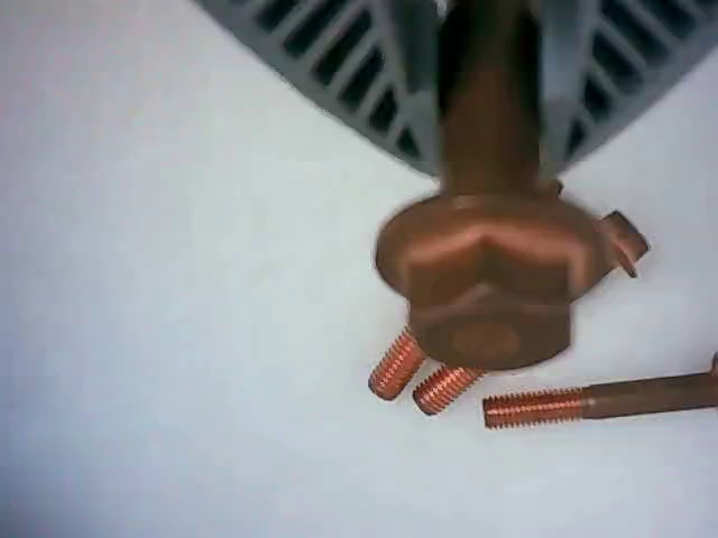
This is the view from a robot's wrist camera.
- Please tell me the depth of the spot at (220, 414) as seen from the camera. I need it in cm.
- It's roughly 29.2 centimeters from the lens.
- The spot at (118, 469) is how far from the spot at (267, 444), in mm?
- It comes to 88 millimeters.
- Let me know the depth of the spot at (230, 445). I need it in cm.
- It's 28.7 centimeters away.
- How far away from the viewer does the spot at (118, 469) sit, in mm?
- About 291 millimeters.
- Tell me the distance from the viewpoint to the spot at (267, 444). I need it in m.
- I'd estimate 0.285 meters.
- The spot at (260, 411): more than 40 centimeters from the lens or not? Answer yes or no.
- No
